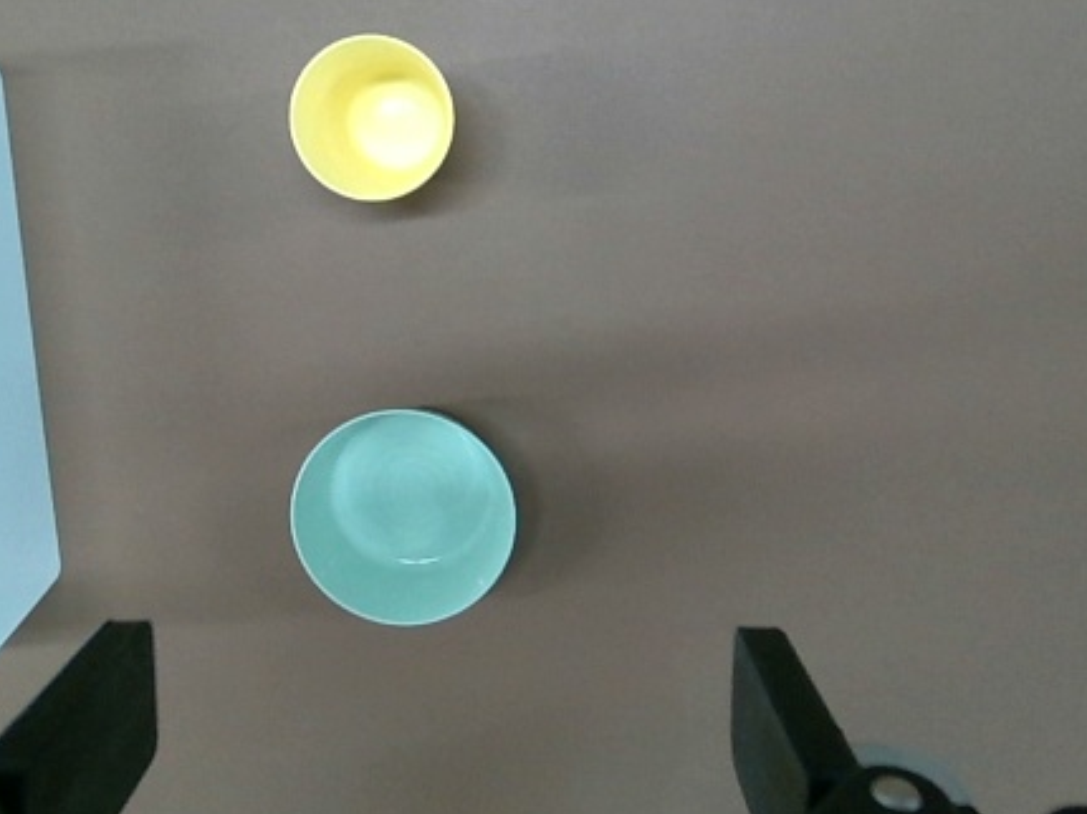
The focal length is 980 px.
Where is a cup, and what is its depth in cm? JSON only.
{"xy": [372, 117], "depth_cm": 52.7}
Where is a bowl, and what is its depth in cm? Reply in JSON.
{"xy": [403, 519], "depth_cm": 56.8}
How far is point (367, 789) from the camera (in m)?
0.602
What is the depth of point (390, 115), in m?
0.526
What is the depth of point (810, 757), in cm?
11.4
